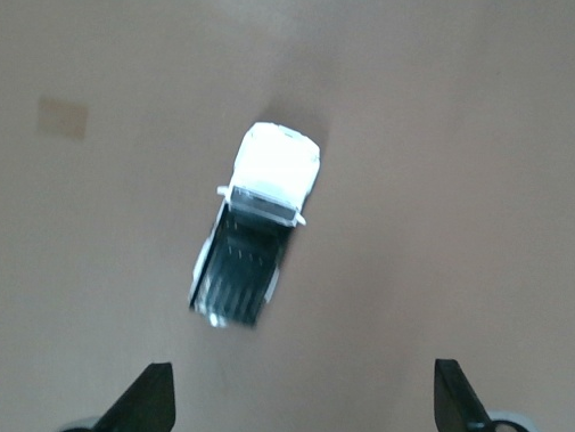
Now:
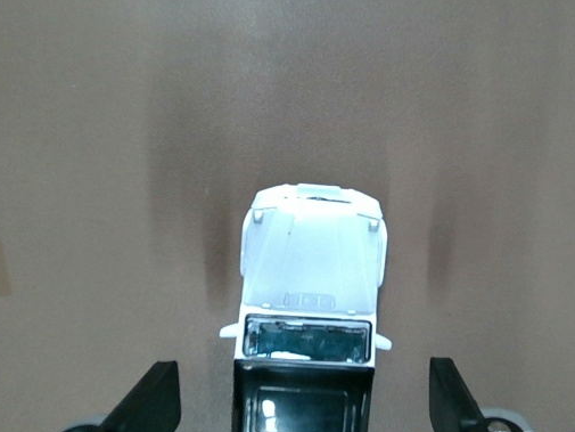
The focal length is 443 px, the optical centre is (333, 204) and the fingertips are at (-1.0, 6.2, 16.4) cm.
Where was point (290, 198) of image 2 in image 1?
[273, 132]
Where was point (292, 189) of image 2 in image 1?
[275, 127]
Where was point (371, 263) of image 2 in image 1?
[307, 178]
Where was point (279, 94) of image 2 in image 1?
[281, 73]
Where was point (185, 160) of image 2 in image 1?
[216, 93]
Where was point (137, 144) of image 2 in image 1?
[191, 77]
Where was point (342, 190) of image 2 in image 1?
[301, 136]
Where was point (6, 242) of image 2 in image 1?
[91, 108]
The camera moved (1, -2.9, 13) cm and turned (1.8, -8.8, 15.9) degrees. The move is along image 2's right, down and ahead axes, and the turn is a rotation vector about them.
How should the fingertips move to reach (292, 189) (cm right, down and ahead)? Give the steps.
Same point in image 1: (275, 127)
Lens distortion: small
Without the rotation = (275, 127) rotated by (-1.8, 8.8, -15.9) degrees = (326, 151)
Shift in y = 151 - 189 = -38 px
Pixels from centre = 151 - 204 = -53 px
Depth = (focal length * move down - pixels from centre * move ahead) / shift = (443 * (-2.9) - (-53) * 13) / (-38) = (-1284.7 - (-689)) / (-38) = -595.7 / (-38) = 15.7 cm
Right of the camera = (x - centre x) * depth / focal length = (292 - 333) * 15.7 / 443 = -1.5 cm
Down from the camera = (y - centre y) * depth / focal length = (189 - 204) * 15.7 / 443 = -0.5 cm
From the fingertips = (right, down, depth) - fingertips = (-1.5, -0.5, 15.7) - (-1.0, 6.2, 16.4) = (-0.5, -6.7, -0.7) cm
Between the fingers? no
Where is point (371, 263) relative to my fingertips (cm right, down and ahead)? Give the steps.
Same point in image 1: (307, 178)
Lens distortion: small
Without the rotation = (307, 178) rotated by (-1.8, 8.8, -15.9) degrees = (370, 190)
Shift in y = 190 - 263 = -73 px
Pixels from centre = 190 - 204 = -14 px
Depth = (focal length * move down - pixels from centre * move ahead) / shift = (443 * (-2.9) - (-14) * 13) / (-73) = (-1284.7 - (-182)) / (-73) = -1102.7 / (-73) = 15.1 cm
Right of the camera = (x - centre x) * depth / focal length = (371 - 333) * 15.1 / 443 = 1.3 cm
Down from the camera = (y - centre y) * depth / focal length = (263 - 204) * 15.1 / 443 = 2.0 cm
From the fingertips = (right, down, depth) - fingertips = (1.3, 2.0, 15.1) - (-1.0, 6.2, 16.4) = (2.3, -4.2, -1.3) cm
Between the fingers? no
